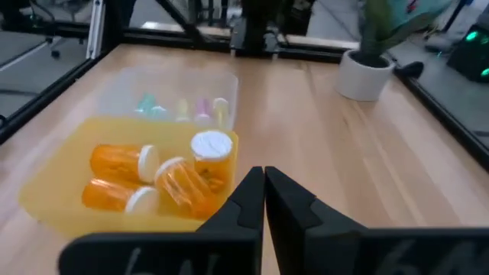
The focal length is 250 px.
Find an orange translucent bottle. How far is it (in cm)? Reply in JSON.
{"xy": [179, 180], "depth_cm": 27.2}
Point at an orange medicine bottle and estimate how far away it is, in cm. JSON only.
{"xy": [211, 143], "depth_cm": 28.0}
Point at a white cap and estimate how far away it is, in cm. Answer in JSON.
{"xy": [143, 202], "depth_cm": 24.4}
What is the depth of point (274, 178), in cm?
9.5
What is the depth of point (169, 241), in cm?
3.4
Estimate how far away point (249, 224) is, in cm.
6.0
